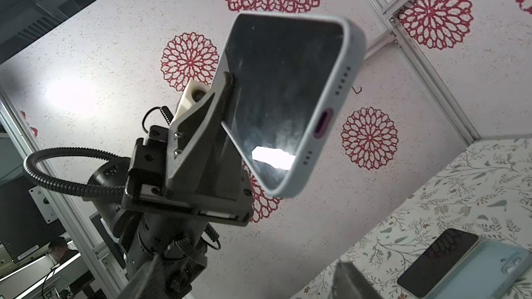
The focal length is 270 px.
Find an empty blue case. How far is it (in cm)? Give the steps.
Location: (478, 282)
Edges: (460, 262), (499, 298)
Size in the image = sqrt((499 - 460)^2 + (298 - 262)^2) = 53 px
True size ≈ 7.7 cm
Distance = focal length * true size / size in the image = 270 * 7.7 / 53 = 39.2 cm
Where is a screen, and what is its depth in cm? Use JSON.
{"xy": [279, 101], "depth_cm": 12.2}
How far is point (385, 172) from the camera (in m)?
0.795
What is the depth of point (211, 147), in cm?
17.8
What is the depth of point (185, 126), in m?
0.203
